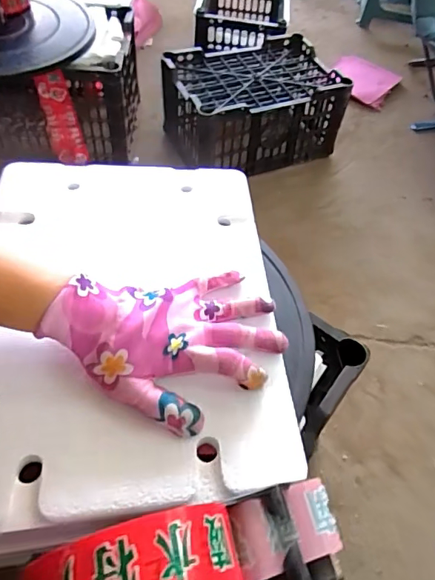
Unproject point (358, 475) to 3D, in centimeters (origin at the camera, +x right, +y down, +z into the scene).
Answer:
(22.4, 28.5, 77.5)

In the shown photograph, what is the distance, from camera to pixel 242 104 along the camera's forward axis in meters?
0.973

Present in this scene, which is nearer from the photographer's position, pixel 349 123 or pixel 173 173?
pixel 173 173

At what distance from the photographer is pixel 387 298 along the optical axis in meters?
0.965

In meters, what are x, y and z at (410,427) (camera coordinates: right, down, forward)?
(0.332, 0.228, 0.818)

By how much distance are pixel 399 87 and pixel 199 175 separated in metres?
1.246

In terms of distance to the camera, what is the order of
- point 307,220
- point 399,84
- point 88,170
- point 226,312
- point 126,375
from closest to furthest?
point 126,375
point 226,312
point 88,170
point 307,220
point 399,84

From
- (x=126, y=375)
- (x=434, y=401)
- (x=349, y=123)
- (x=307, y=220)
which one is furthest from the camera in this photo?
(x=349, y=123)

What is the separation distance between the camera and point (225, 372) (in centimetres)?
37.1

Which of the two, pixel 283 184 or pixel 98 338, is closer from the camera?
pixel 98 338

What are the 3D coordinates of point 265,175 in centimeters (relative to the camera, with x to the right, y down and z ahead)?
(12.4, -29.5, 116.8)

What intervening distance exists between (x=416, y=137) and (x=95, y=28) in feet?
3.108

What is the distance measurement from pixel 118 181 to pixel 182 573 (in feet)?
1.241

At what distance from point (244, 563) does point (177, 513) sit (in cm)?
6.4

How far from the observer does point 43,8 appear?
1.032 metres

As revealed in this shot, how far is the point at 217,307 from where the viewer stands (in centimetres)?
41.2

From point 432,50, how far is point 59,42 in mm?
1060

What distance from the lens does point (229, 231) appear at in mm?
500

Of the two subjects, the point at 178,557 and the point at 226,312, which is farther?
the point at 226,312

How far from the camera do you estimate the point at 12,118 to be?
41.14 inches

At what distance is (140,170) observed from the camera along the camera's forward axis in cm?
52.1

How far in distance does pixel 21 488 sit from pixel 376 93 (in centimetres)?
146.5

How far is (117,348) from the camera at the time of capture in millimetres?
362
